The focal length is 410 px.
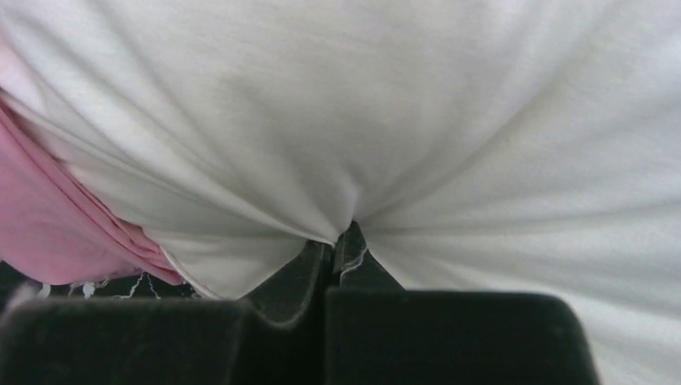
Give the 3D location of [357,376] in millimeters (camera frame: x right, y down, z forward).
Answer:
(1, 14, 31)

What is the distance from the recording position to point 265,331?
0.043m

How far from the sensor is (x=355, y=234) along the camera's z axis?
4.93 inches

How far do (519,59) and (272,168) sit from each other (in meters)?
0.092

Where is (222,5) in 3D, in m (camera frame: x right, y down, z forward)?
(-0.041, -0.065, 0.144)

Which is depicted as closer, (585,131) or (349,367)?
(349,367)

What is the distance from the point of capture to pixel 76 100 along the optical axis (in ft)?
0.504

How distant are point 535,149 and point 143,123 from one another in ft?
0.461

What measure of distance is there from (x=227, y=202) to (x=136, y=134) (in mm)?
42

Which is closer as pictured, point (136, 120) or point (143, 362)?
point (143, 362)

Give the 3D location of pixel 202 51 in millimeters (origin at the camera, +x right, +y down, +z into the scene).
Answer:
(-49, -50, 148)

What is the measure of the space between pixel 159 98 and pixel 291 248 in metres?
0.073

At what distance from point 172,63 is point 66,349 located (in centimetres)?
13.6

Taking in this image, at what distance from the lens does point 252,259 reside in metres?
0.166

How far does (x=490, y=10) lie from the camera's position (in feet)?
0.423

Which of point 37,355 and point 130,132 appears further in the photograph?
point 130,132

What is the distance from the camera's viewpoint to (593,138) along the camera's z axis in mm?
135

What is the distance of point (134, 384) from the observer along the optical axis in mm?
31

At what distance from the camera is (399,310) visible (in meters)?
0.034

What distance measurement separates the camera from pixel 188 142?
153mm
